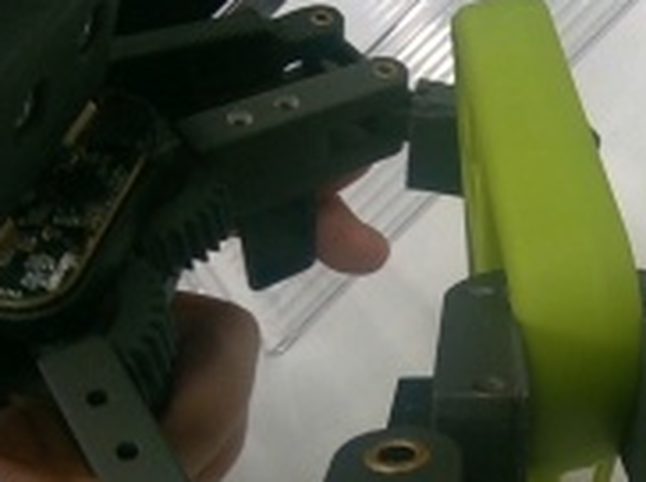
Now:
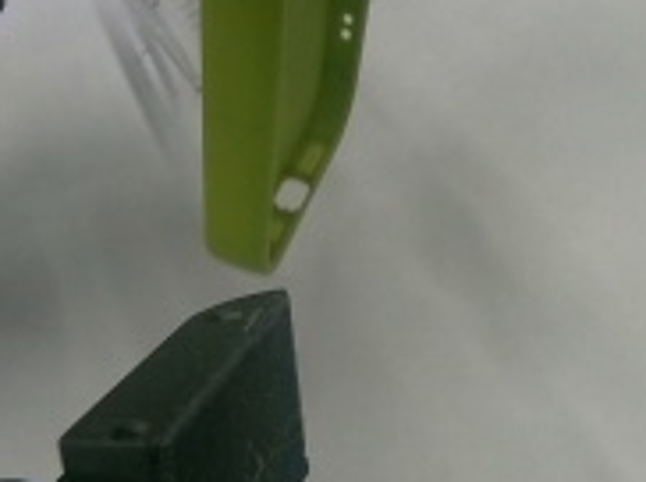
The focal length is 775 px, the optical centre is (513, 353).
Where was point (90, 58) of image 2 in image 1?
hidden
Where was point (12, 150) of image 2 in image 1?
hidden
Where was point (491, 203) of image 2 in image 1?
hidden
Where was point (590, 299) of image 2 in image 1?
out of view
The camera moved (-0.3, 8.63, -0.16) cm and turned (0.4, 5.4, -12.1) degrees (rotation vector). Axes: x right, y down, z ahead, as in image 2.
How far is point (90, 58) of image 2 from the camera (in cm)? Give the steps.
Same point in image 1: hidden, so can't triangulate
Depth ≈ 35.4 cm
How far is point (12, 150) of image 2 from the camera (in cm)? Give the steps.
Same point in image 1: hidden, so can't triangulate
Depth ≈ 33.3 cm
